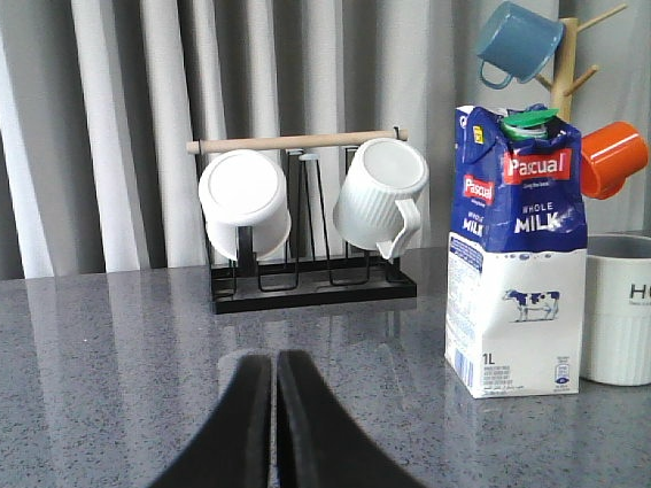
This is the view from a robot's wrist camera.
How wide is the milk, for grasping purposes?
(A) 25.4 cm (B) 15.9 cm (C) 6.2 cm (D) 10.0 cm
(D) 10.0 cm

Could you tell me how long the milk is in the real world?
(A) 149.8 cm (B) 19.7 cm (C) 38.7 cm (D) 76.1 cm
(B) 19.7 cm

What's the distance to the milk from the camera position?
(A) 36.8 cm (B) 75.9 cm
(A) 36.8 cm

